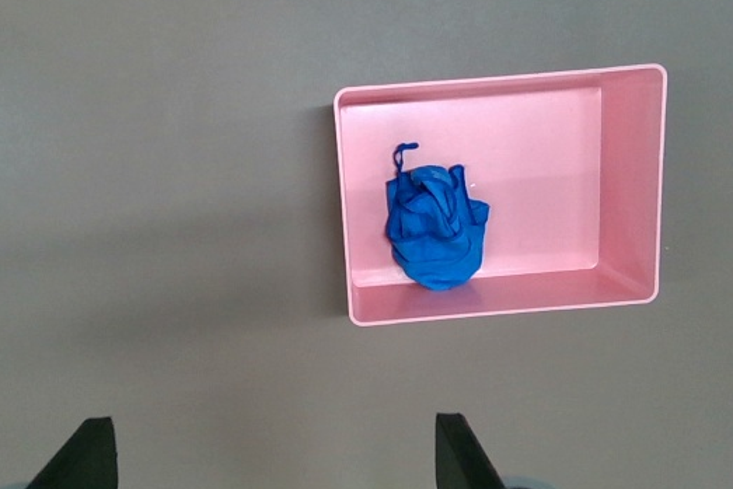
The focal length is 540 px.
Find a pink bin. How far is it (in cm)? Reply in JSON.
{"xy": [491, 98], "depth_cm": 61.0}
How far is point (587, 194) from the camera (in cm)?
63.1
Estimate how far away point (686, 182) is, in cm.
62.7
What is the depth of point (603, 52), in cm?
59.9
